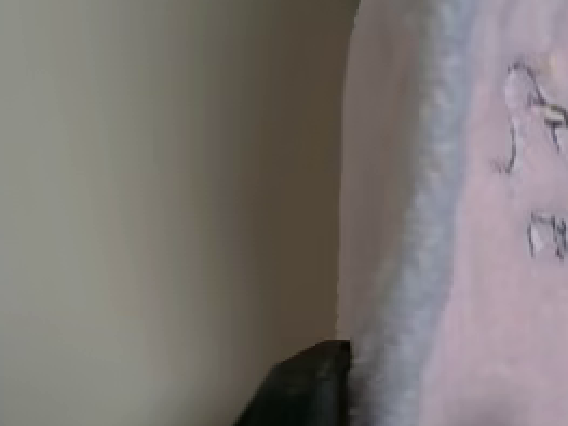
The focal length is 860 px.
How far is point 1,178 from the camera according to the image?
18.1 cm

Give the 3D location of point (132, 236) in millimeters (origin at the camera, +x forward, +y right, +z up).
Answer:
(181, -30, -5)

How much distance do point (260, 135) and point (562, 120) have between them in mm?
71

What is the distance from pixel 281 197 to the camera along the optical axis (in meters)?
0.199

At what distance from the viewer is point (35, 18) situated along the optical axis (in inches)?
8.39

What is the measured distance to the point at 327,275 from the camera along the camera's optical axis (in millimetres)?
188

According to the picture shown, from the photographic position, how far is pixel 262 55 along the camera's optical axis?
0.230 m

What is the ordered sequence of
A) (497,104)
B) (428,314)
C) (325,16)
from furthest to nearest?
(325,16), (497,104), (428,314)

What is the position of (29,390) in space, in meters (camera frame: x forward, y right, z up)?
(0.155, -0.044, -0.031)

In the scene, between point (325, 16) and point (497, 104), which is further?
point (325, 16)

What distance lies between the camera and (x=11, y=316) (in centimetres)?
16.3

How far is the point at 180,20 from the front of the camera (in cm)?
22.9

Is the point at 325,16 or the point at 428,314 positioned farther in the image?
the point at 325,16

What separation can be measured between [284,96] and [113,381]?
0.300 ft

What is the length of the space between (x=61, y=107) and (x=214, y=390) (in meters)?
0.073

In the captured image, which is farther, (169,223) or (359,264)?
(169,223)

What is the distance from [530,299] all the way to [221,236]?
67 mm

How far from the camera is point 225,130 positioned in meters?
0.208

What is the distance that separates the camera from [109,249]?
17.7cm

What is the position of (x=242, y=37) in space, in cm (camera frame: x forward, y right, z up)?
(23.2, -1.0, 4.5)

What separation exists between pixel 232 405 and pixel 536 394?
5.7cm

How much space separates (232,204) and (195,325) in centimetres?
3.3

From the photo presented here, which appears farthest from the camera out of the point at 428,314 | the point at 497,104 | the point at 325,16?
the point at 325,16
